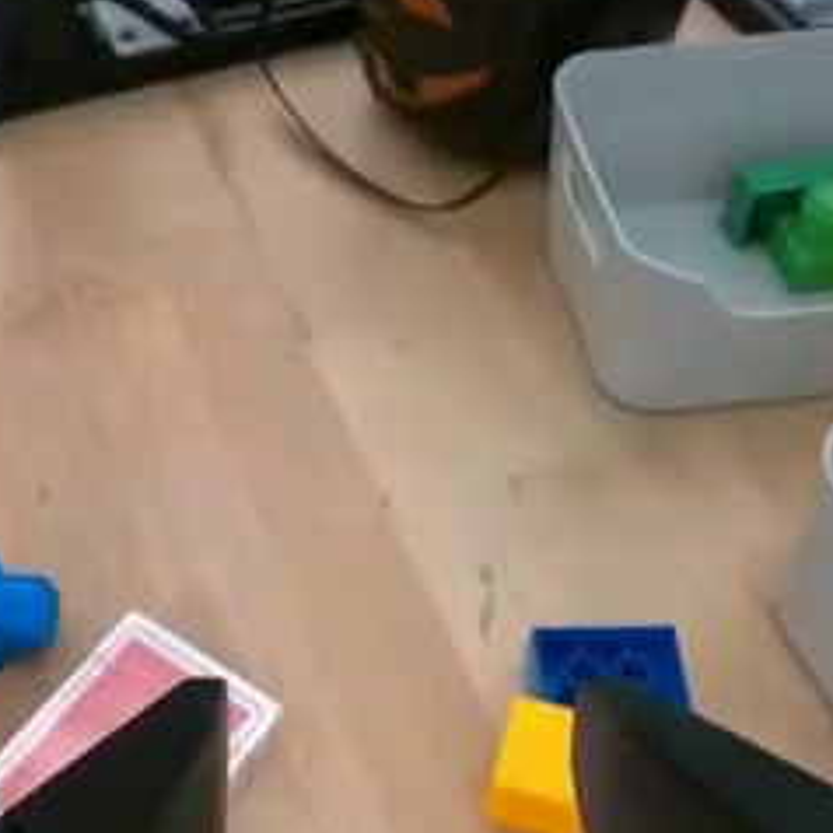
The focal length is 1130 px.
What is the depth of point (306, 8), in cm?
60.9
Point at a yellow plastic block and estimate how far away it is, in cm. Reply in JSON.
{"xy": [530, 799], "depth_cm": 34.2}
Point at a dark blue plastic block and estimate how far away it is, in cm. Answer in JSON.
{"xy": [575, 656], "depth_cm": 37.2}
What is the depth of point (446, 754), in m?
0.38
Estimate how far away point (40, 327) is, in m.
0.50
